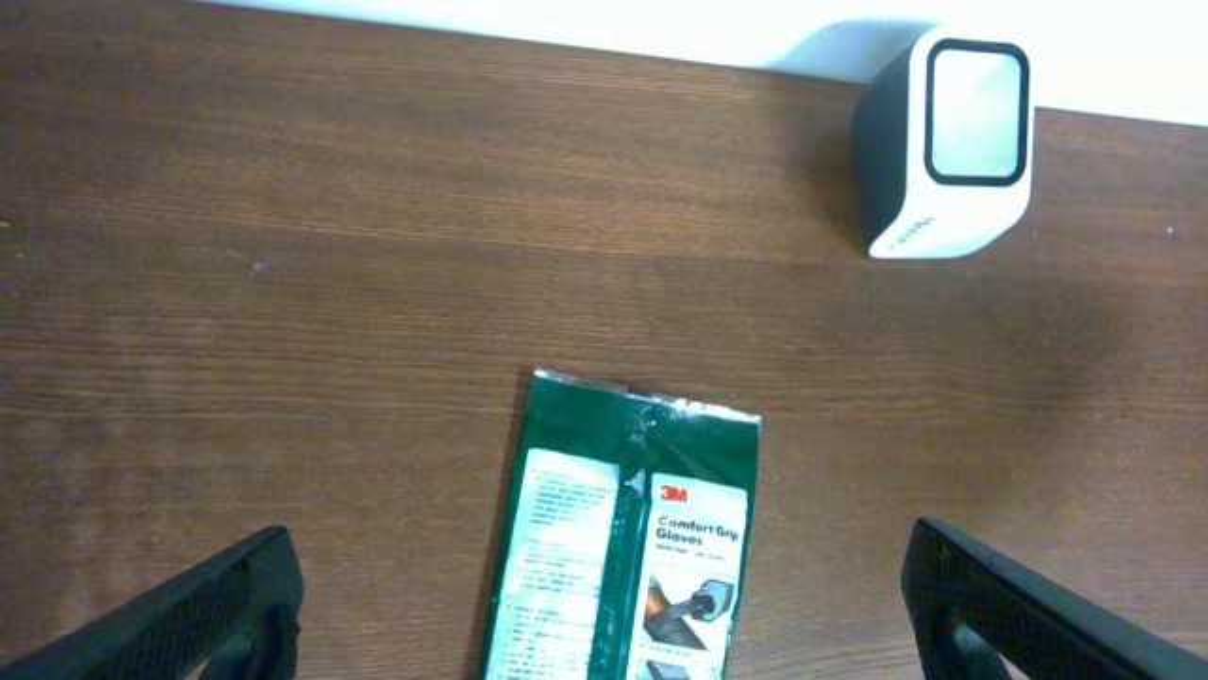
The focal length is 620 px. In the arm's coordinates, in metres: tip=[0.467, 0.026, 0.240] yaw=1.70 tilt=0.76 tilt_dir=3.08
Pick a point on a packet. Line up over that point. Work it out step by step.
Packet: pixel (631, 501)
Spot straight below the gripper: (518, 531)
Error right in the picture ≈ 0.061 m
Error up in the picture ≈ 0.016 m
Picture right, in the arm's axes = (cos(yaw), sin(yaw)) = (cos(1.70), sin(1.70)) = (-0.129, 0.992)
Picture up, in the arm's axes = (-sin(yaw), cos(yaw)) = (-0.992, -0.129)
Move = error right × picture right + error up × picture up = 0.061 × (-0.129, 0.992) + 0.016 × (-0.992, -0.129) = (-0.024, 0.058) m
New position = tip + move = (0.467, 0.026) + (-0.024, 0.058) = (0.443, 0.084) m
Distance to move = √((-0.024)² + 0.058²) = 0.063 m
Already lined up (within 0.02 m)? 0.063 ≥ 0.02, so no
